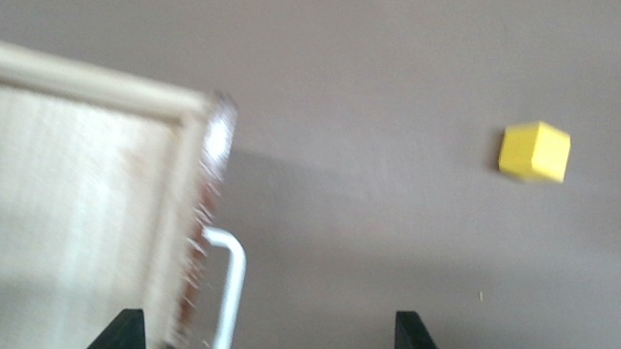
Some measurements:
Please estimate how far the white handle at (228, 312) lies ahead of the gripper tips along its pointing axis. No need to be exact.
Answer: 9 inches
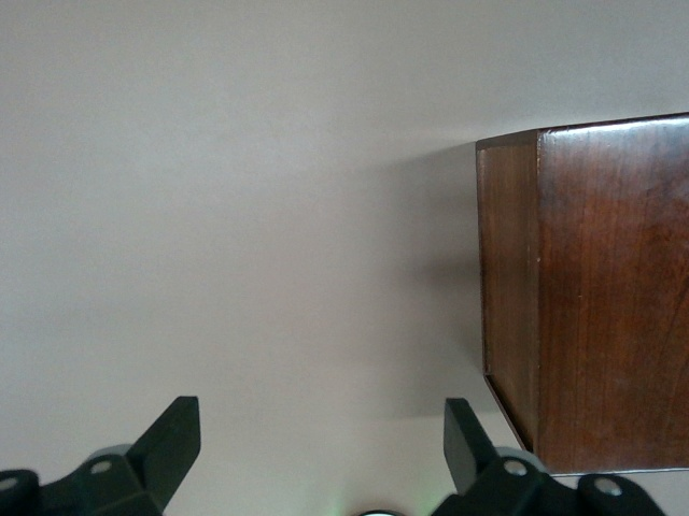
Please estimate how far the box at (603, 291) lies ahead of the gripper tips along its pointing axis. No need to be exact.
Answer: 8 inches
